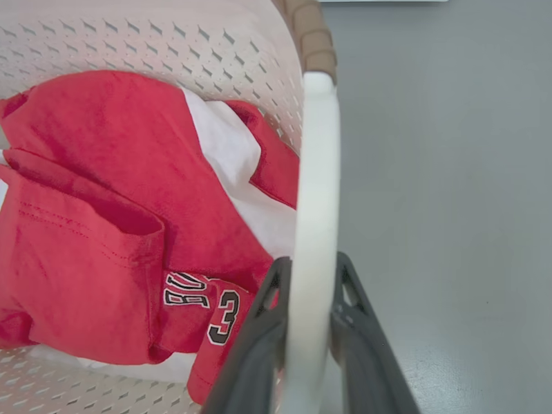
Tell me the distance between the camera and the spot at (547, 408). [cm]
19.9 centimetres
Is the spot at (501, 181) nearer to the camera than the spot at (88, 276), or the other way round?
the spot at (88, 276)
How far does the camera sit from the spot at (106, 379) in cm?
21.2 centimetres
